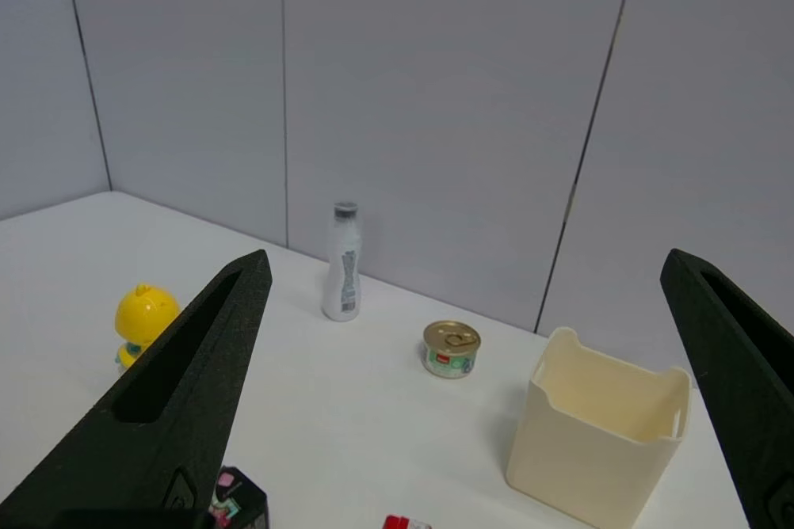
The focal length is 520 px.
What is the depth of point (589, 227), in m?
0.584
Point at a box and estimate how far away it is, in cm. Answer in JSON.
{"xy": [598, 431], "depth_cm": 39.0}
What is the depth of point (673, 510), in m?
0.463
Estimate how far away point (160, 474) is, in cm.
6.8
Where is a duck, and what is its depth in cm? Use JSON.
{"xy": [143, 317], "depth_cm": 43.9}
